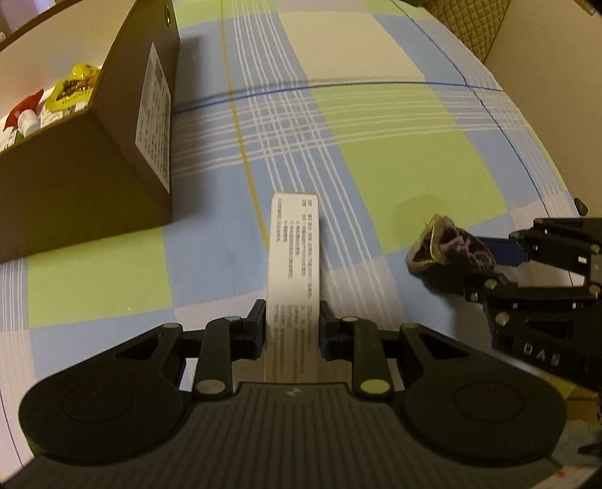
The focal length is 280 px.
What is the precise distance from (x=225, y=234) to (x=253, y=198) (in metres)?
0.033

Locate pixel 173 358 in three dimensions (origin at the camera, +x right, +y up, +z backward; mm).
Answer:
(-38, -38, -77)

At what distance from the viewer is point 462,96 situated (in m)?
0.263

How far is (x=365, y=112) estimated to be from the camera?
23.4 centimetres

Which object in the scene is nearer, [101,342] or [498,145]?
[101,342]

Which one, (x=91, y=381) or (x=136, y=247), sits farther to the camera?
(x=136, y=247)

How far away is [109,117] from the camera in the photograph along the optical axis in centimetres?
9.2

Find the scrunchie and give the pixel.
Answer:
(447,248)

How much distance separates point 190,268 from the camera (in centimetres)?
17.5

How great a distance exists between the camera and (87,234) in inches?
6.43

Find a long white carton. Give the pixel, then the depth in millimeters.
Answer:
[294,263], 137 millimeters

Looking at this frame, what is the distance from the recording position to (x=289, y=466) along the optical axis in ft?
0.123

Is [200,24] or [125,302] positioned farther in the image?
[200,24]

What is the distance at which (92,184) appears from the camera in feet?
0.381

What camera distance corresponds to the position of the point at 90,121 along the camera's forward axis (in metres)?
0.081

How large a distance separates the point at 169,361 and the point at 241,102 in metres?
0.223

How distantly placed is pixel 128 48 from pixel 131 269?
0.143 metres

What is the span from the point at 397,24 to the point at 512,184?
11.33 inches

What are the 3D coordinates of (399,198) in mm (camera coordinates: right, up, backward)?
(82, 30, -204)
